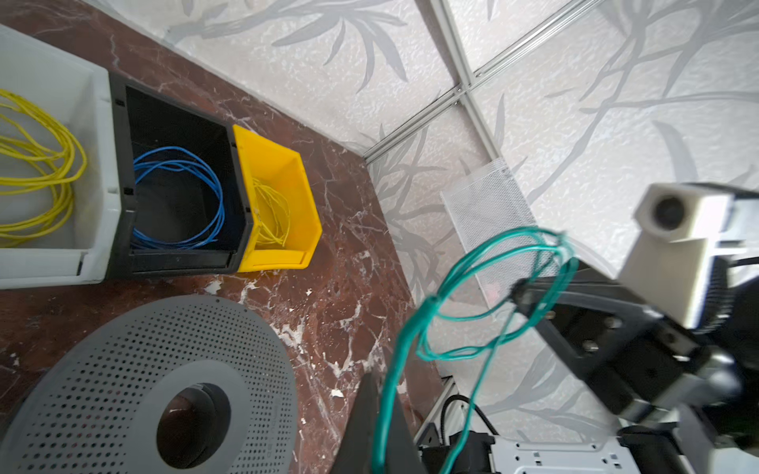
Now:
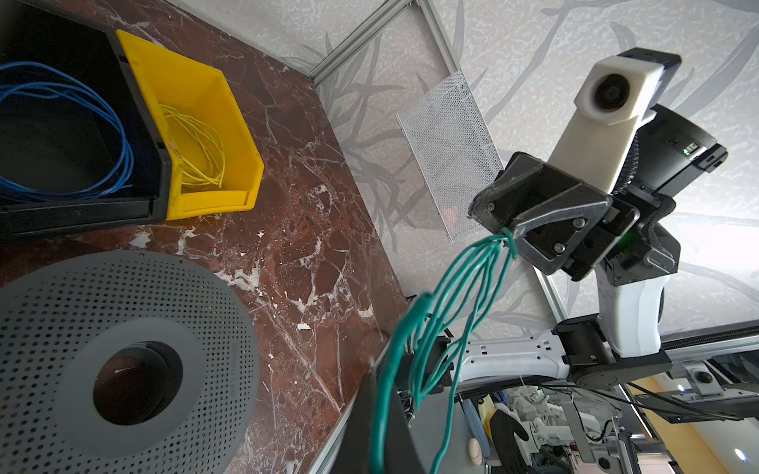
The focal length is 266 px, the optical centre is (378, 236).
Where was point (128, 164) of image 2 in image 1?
[219, 223]
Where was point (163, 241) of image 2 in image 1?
[230, 290]
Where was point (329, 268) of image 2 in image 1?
[366, 333]
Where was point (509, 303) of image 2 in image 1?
[563, 401]
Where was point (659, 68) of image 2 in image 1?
moved
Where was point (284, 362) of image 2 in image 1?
[314, 431]
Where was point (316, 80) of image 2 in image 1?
[367, 160]
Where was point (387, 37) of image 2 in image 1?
[433, 128]
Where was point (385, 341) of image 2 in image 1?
[418, 426]
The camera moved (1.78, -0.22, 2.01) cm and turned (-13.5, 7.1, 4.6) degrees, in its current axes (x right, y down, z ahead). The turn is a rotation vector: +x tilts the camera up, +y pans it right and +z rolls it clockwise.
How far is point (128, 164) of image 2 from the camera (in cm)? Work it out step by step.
Match in image 1: (219, 223)
Lens distortion: small
With the camera's turn undone = (219, 223) rotated by (13.5, -7.1, -4.6) degrees = (160, 170)
Shift in x = 160 - 128 = 32 px
Pixels from centre = 160 - 378 = -218 px
Depth = (focal length × move right - pixels from centre × move ahead) / shift = (266 × 1.78 - (-218) × 2.01) / 32 = (473.48 - (-438.18)) / 32 = 911.66 / 32 = 28.5 cm
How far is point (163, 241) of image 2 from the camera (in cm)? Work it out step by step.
Match in image 1: (230, 290)
Lens distortion: small
With the camera's turn undone = (230, 290) rotated by (13.5, -7.1, -4.6) degrees = (191, 242)
Shift in x = 191 - 163 = 28 px
Pixels from centre = 191 - 378 = -187 px
Depth = (focal length × move right - pixels from centre × move ahead) / shift = (266 × 1.78 - (-187) × 2.01) / 28 = (473.48 - (-375.87)) / 28 = 849.35 / 28 = 30.3 cm
